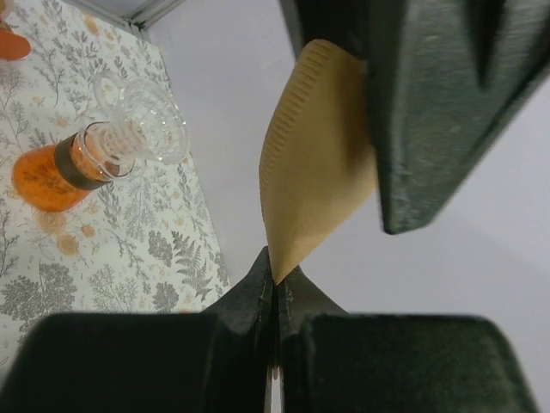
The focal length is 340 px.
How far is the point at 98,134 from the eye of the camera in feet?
1.291

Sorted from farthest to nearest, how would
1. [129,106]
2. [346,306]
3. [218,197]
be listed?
[218,197]
[346,306]
[129,106]

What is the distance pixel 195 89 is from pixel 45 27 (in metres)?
0.300

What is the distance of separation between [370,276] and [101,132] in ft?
1.730

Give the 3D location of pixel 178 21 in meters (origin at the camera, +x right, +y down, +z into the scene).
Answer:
(-0.230, -0.435, 0.768)

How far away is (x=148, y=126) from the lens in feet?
1.278

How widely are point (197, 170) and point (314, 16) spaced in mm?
724

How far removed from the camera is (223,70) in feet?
2.425

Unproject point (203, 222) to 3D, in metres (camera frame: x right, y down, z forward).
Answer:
(-0.170, 0.028, 0.761)

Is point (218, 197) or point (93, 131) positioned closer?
point (93, 131)

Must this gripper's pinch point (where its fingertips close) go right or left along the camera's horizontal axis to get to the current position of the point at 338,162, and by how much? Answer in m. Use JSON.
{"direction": "right", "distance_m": 0.018}

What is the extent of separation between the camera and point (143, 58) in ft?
2.403

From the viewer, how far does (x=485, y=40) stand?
6.7cm

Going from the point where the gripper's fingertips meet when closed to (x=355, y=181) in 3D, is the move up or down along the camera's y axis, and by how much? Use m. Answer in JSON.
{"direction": "up", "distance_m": 0.028}

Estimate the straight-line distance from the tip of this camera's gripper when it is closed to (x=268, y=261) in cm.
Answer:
3.2

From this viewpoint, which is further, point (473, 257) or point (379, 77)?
point (473, 257)

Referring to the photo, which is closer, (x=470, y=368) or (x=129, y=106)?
(x=470, y=368)

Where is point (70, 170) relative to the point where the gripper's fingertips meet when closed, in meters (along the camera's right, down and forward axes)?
(-0.246, -0.066, 0.249)

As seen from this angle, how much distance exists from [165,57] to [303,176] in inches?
32.83

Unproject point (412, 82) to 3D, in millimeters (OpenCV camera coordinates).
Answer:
(26, -25, 66)

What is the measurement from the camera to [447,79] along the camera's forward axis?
0.224ft

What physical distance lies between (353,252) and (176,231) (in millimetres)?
357

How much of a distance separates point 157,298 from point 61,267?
0.175 metres

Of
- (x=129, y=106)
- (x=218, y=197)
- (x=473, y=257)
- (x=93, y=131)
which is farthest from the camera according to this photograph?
(x=218, y=197)

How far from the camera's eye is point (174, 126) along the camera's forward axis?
42.5 centimetres

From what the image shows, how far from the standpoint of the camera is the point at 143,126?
15.09 inches

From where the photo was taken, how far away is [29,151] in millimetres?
441
